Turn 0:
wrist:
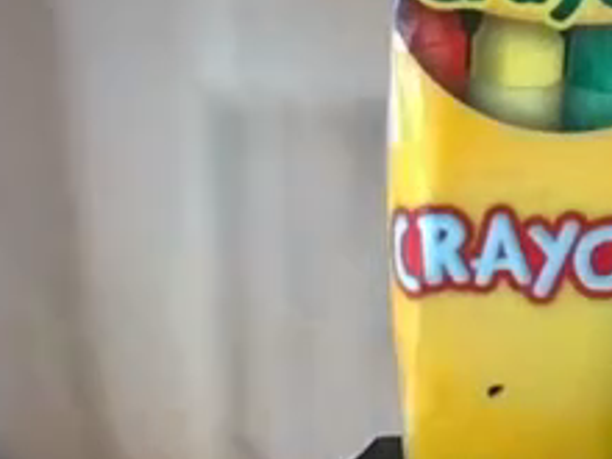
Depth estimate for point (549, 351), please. 7.7 cm
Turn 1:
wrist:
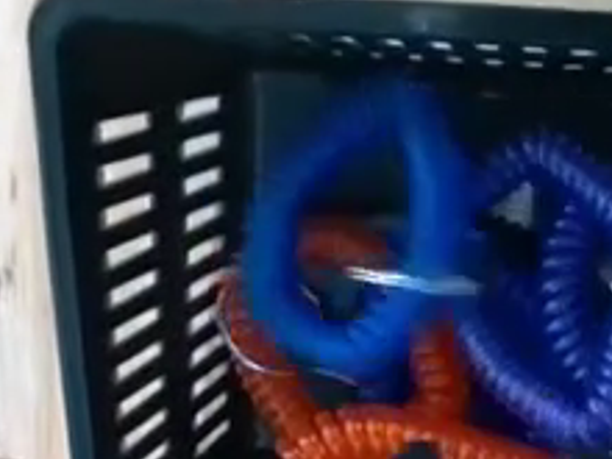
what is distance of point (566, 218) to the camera 15.5 cm
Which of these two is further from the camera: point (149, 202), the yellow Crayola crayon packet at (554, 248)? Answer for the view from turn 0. point (149, 202)
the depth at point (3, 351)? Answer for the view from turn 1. 21.9 cm
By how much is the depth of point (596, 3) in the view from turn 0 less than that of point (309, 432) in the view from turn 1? 10.3 cm
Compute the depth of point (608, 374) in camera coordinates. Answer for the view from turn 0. 7.7 cm
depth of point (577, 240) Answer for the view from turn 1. 15.4 cm
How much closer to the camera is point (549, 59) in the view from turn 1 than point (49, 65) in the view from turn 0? 7.4 cm
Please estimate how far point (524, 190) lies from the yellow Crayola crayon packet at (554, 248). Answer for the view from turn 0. 0.6 cm
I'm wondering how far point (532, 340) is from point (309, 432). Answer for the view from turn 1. 4.7 cm
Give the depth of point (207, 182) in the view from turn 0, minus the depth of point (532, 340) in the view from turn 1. 7.2 cm
